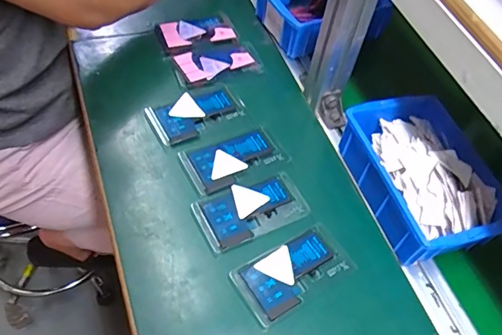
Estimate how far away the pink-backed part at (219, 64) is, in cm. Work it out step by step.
Opposite edges: (179, 76), (249, 52)
Real size ≈ 10.6 cm
Size in the image = √((249 − 179)² + (76 − 52)²) = 74 px
Focal length ≈ 450 px
Distance = focal length × real size ÷ size in the image = 450 × 10.6 ÷ 74 = 64.5 cm
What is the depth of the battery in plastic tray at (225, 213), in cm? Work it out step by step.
Opposite edges: (202, 232), (300, 191)
Real size ≈ 12.3 cm
Size in the image = √((300 − 202)² + (232 − 191)²) = 106 px
Distance = focal length × real size ÷ size in the image = 450 × 12.3 ÷ 106 = 52.2 cm
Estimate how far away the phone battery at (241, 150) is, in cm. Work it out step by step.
Opposite edges: (189, 176), (272, 143)
Real size ≈ 11.1 cm
Size in the image = √((272 − 189)² + (176 − 143)²) = 89 px
Distance = focal length × real size ÷ size in the image = 450 × 11.1 ÷ 89 = 56.1 cm
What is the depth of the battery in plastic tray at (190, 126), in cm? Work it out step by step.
Opposite edges: (153, 128), (238, 107)
Real size ≈ 11.6 cm
Size in the image = √((238 − 153)² + (128 − 107)²) = 88 px
Distance = focal length × real size ÷ size in the image = 450 × 11.6 ÷ 88 = 59.3 cm
